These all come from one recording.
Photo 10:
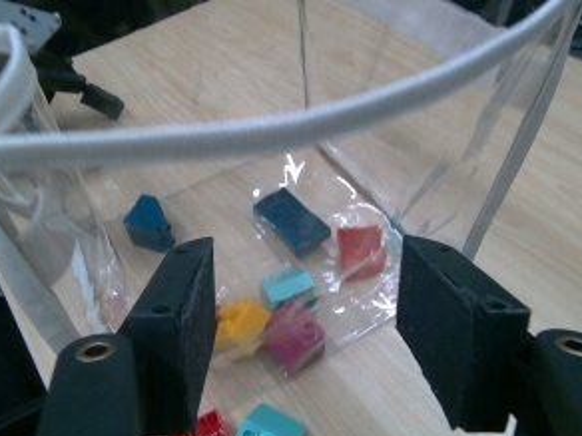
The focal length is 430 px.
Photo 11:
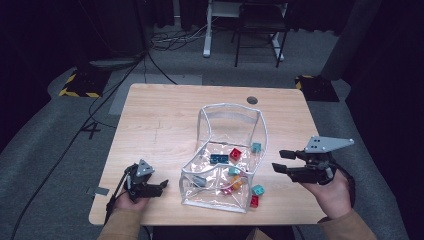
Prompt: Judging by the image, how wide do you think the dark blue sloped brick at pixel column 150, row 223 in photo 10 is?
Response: 3.1 cm

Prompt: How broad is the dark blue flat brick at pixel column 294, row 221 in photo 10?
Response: 3.1 cm

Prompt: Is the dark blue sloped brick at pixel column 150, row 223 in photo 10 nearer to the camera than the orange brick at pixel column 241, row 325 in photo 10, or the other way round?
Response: the orange brick

